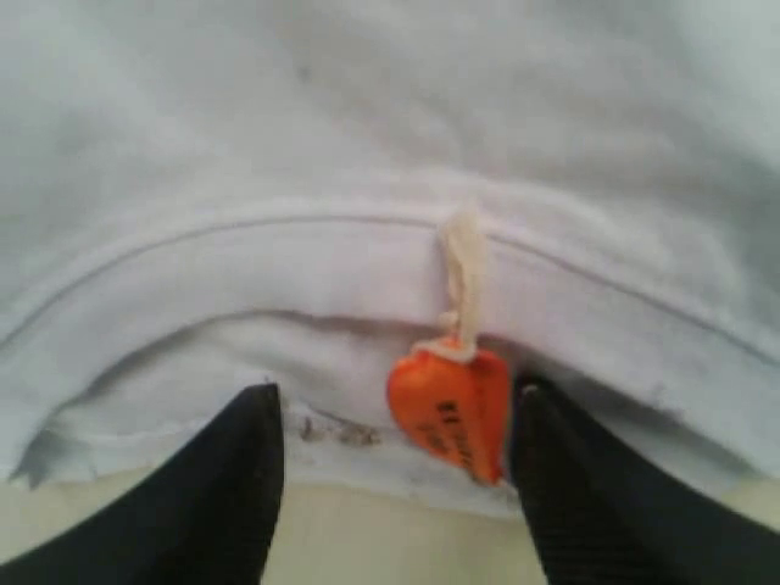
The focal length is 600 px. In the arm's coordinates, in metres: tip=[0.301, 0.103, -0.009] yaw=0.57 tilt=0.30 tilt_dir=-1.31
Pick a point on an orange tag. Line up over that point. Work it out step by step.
Orange tag: pixel (451, 408)
Where the gripper would land: (399, 394)
Gap right in the image ≈ 0.011 m
Gap up in the image ≈ 0.007 m (measured in the arm's xy plane; from this camera angle, the point appears below the landing spot)
Image right, in the arm's axes = (cos(yaw), sin(yaw)) = (cos(0.57), sin(0.57)) = (0.842, 0.540)
Image up, in the arm's axes = (-sin(yaw), cos(yaw)) = (-0.540, 0.842)
Move = gap right · image right + gap up · image up = 0.011 · (0.842, 0.540) + 0.007 · (-0.540, 0.842) = (0.005, 0.012) m
Goal = tip + move = (0.301, 0.103) + (0.005, 0.012) = (0.306, 0.115) m
Distance to move = √(0.005² + 0.012²) = 0.013 m
Lined up already (within 0.02 m)? 0.013 < 0.02, so yes
